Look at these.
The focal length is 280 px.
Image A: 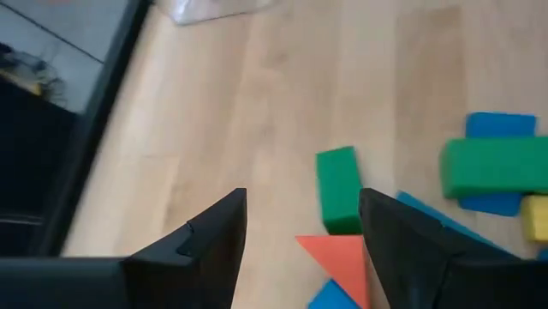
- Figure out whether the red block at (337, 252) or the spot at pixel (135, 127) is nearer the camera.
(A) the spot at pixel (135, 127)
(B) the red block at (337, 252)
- B
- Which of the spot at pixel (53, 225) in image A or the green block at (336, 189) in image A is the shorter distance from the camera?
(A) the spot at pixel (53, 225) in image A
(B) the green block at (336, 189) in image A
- B
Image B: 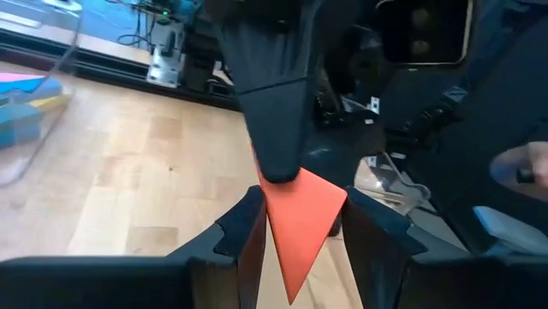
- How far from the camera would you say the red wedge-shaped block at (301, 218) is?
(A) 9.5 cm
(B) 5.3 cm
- A
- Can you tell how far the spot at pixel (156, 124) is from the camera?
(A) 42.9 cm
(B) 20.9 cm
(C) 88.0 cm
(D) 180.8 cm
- A
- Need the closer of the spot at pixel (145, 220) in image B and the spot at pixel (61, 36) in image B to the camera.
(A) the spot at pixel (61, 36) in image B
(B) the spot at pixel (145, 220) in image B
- B
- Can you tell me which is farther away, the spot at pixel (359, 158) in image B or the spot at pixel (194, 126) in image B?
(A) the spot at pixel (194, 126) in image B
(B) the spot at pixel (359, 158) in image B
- A
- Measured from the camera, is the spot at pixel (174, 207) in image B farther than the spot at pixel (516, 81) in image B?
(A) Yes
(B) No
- B
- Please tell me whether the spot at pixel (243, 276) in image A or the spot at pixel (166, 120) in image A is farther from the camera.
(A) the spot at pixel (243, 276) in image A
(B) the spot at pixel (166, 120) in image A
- B
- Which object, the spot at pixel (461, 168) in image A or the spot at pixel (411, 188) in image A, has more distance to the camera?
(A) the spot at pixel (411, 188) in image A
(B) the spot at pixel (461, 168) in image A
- A
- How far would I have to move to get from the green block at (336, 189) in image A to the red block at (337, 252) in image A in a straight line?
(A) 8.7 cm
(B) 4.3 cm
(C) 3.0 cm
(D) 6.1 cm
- B
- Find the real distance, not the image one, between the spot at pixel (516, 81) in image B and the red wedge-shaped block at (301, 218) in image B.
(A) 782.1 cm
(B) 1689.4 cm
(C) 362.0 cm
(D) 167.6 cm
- D
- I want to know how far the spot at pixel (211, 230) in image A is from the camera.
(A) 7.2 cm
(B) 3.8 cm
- A
